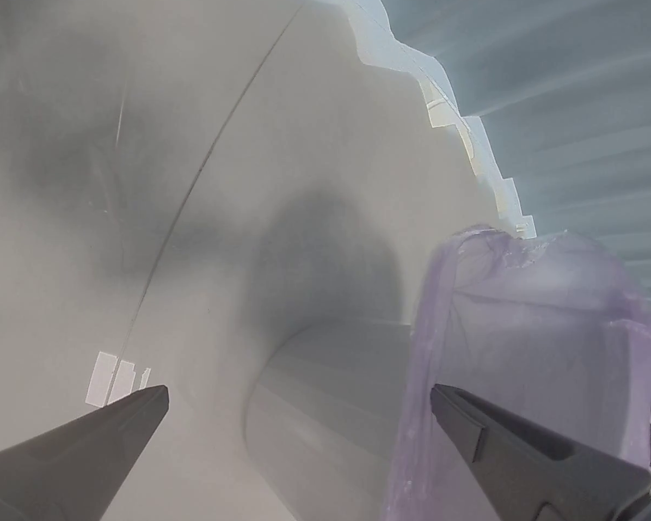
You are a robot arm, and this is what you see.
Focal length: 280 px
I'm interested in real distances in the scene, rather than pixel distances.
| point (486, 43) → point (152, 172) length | 60.2 cm |
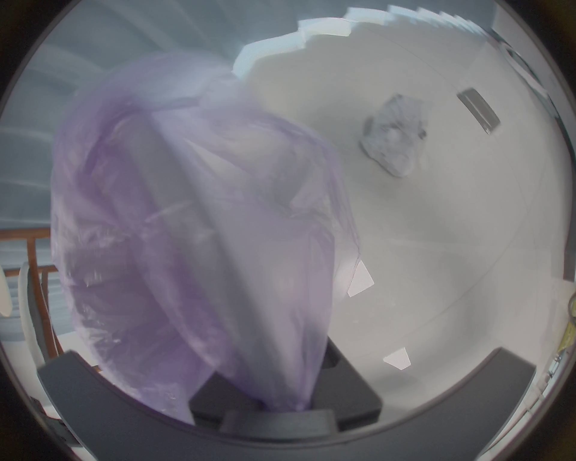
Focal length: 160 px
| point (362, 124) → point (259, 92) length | 25.8 cm |
